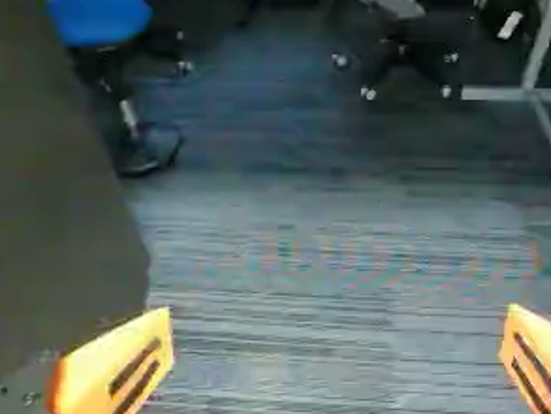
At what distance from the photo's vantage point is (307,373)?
1.11 m

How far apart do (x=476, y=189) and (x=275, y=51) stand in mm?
1387

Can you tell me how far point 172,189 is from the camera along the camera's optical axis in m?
1.66

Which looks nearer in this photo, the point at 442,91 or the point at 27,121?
the point at 27,121

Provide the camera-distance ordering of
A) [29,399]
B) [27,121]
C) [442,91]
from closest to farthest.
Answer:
[29,399] < [27,121] < [442,91]

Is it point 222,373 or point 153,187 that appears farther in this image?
point 153,187

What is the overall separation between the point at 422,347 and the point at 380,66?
1.42 meters

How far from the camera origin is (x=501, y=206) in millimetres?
1472

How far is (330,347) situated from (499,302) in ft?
1.65

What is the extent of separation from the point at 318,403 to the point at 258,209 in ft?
2.28

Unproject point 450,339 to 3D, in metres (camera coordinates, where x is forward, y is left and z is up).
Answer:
(1.134, -0.462, -0.351)

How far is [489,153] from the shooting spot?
5.533 ft

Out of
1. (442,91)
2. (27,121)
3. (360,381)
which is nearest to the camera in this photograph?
(27,121)

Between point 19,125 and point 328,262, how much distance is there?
88.2cm

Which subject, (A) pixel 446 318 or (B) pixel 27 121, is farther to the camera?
(A) pixel 446 318

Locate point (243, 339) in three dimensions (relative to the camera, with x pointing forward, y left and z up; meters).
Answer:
(1.194, 0.081, -0.351)

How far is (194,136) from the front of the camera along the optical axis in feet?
6.24

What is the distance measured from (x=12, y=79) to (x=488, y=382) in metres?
1.15

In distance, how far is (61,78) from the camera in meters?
0.90

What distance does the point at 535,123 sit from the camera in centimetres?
181.1

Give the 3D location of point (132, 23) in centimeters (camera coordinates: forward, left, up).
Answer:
(139.4, 41.6, 54.2)

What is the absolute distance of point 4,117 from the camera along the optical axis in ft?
2.31

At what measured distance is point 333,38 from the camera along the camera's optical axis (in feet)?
8.32
